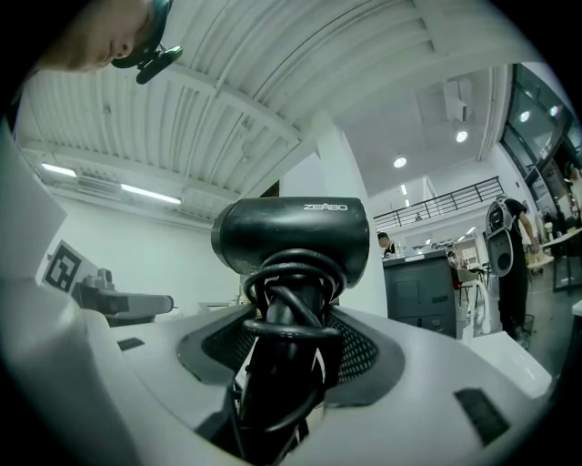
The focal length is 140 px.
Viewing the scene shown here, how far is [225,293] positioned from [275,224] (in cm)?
391.1

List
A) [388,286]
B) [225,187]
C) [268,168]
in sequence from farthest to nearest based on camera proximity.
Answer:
1. [225,187]
2. [268,168]
3. [388,286]

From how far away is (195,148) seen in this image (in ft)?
4.845

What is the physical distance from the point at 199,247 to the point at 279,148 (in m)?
3.019

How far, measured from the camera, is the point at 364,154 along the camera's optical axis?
4.123 metres

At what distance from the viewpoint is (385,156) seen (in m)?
4.066

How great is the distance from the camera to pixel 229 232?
0.100 metres

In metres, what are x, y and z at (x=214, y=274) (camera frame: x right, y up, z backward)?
(-1.995, -0.982, -3.201)

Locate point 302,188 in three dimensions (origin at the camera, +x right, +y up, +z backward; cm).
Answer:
(17.1, 75.2, -210.2)

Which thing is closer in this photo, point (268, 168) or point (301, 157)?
point (301, 157)

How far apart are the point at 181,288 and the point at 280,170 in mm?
3275

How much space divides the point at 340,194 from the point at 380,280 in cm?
56.8

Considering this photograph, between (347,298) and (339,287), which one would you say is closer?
(339,287)

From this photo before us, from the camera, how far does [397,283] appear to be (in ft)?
2.541

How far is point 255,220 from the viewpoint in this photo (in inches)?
3.84

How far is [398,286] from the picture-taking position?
2.509 feet

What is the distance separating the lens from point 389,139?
343.7 centimetres

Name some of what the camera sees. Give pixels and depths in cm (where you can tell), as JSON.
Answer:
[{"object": "hair dryer", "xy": [296, 232], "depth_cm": 9.2}, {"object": "cord", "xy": [289, 310]}]
